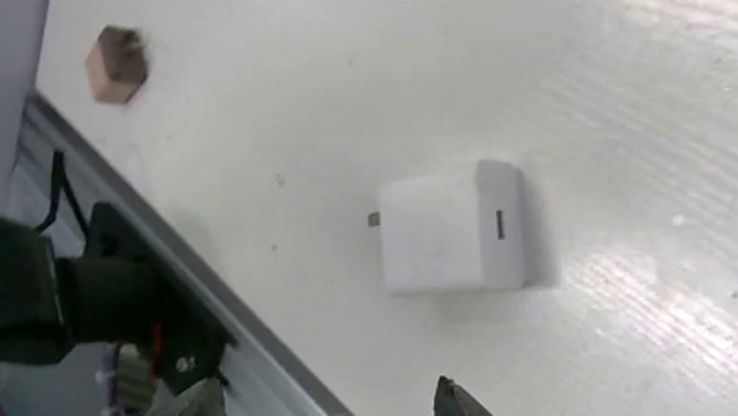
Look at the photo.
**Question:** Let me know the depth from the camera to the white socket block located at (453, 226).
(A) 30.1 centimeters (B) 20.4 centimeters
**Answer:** A

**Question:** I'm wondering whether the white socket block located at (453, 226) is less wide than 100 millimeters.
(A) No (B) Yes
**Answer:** B

